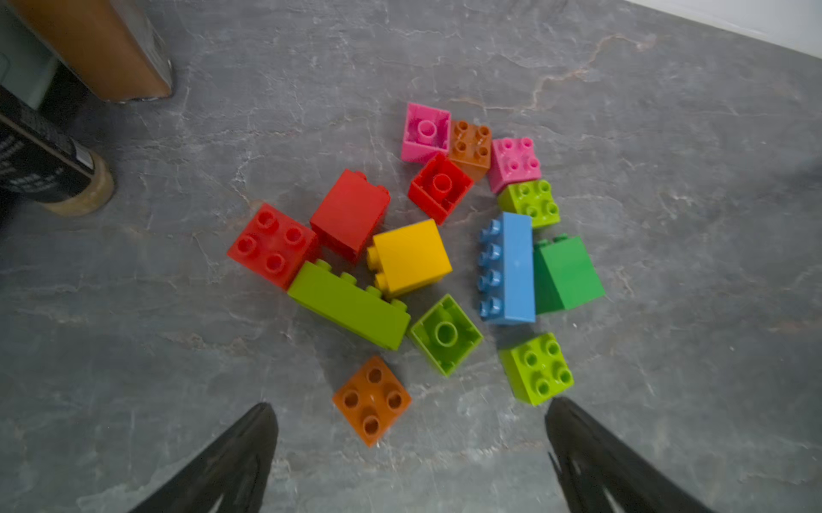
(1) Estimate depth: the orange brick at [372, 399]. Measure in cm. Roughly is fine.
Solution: 15 cm
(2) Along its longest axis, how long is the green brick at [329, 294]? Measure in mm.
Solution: 63 mm
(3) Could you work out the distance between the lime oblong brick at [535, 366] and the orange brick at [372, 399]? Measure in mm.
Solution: 96 mm
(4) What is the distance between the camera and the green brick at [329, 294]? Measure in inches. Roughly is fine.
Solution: 6 in
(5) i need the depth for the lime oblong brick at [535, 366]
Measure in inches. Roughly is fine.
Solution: 7 in
